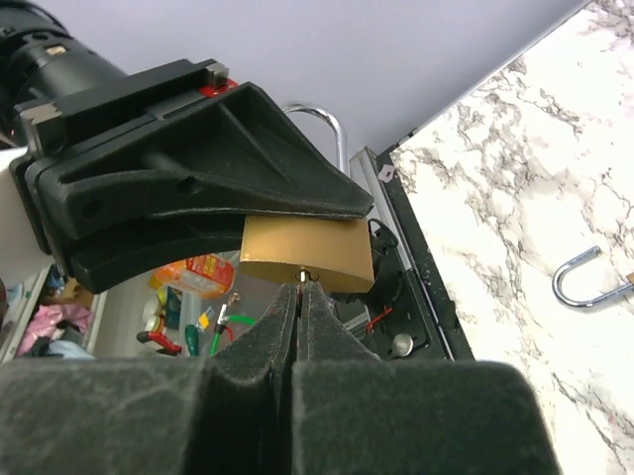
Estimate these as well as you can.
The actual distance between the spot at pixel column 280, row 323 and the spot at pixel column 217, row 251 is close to 8.9 cm.
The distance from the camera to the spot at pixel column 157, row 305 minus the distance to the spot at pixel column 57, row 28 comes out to 234.7 cm.
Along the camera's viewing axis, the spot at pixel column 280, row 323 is 10.0 cm out.
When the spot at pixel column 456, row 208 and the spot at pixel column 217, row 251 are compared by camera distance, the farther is the spot at pixel column 456, row 208.
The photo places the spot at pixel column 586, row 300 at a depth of 38.3 cm.
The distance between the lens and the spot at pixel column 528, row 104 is 52.6 cm.
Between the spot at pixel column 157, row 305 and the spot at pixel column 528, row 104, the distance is 248.2 cm.
